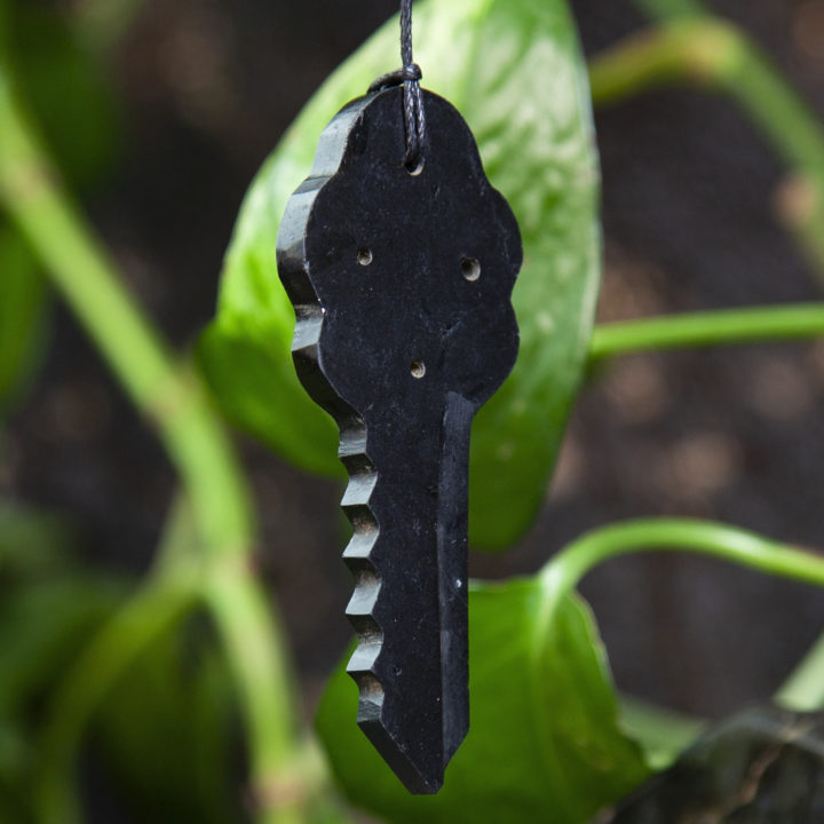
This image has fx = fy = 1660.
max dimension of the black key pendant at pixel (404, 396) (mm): 65
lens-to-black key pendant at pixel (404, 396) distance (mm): 154
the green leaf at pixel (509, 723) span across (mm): 32
